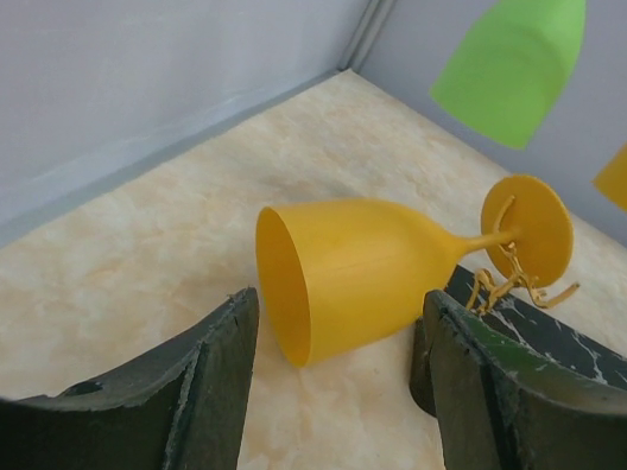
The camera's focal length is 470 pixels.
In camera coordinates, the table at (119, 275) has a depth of 250 millimetres.
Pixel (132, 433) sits 63 millimetres from the camera.
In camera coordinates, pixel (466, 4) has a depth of 651 millimetres.
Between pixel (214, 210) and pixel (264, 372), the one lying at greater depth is pixel (214, 210).
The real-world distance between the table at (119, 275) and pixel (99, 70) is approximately 122 millimetres.
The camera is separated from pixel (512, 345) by 94 millimetres.
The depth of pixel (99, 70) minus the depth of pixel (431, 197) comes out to -212 millimetres.
